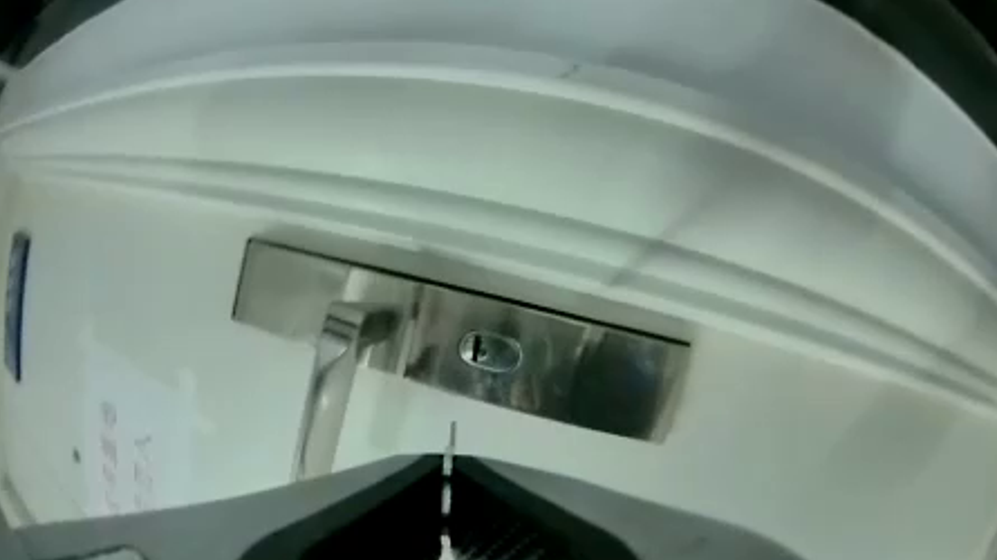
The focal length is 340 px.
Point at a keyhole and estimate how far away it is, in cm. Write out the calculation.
Pixel: (491, 350)
Edge pixels: (460, 342), (521, 362)
Apparent size = √((521 − 460)² + (362 − 342)²) = 64 px
True size ≈ 3.7 cm
Depth = focal length × true size / apparent size = 340 × 3.7 / 64 = 19.7 cm
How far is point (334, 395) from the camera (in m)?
0.16
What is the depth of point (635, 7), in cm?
15.0
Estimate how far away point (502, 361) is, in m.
0.19
